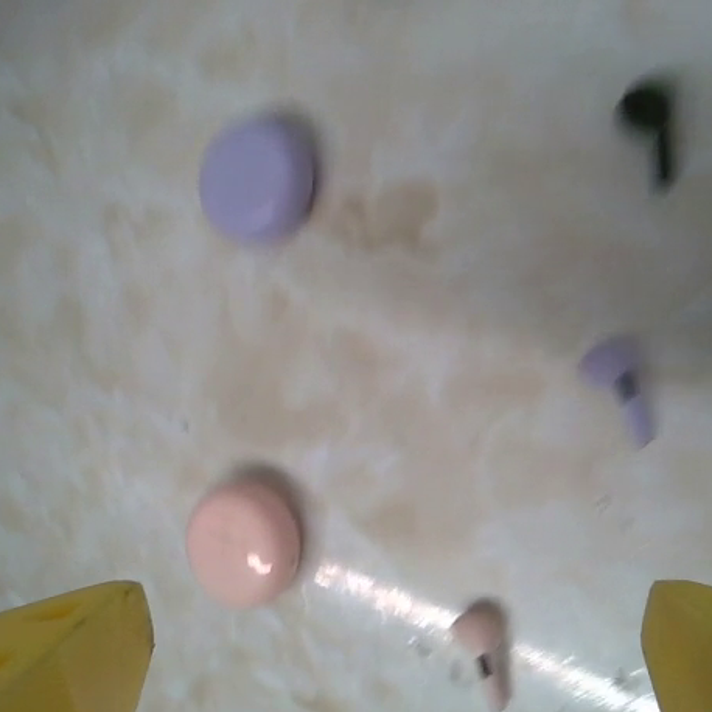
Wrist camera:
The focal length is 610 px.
can you tell me if the pink case seen at column 244, row 540 is down or up from the black earbud seen at column 650, row 125 in the picture?
(1) down
(2) up
-> 1
To bring the pale pinkish earbud seen at column 484, row 650 to the lilac earbud seen at column 619, row 383, should the robot move it toward the left or the right side of the image?
(1) right
(2) left
-> 1
The pale pinkish earbud seen at column 484, row 650 stays where it is. Does the black earbud seen at column 650, row 125 need to be moved left or right to reach it?
(1) right
(2) left
-> 2
To land on the black earbud seen at column 650, row 125, should the lilac earbud seen at column 619, row 383 move up or down on screen?
(1) down
(2) up
-> 2
The lilac earbud seen at column 619, row 383 stays put; if you carried the pink case seen at column 244, row 540 there, would you move it right or left across the image?
(1) right
(2) left
-> 1
From what you can see on screen, is the pale pinkish earbud seen at column 484, row 650 up or down from the lilac earbud seen at column 619, row 383?
(1) down
(2) up
-> 1
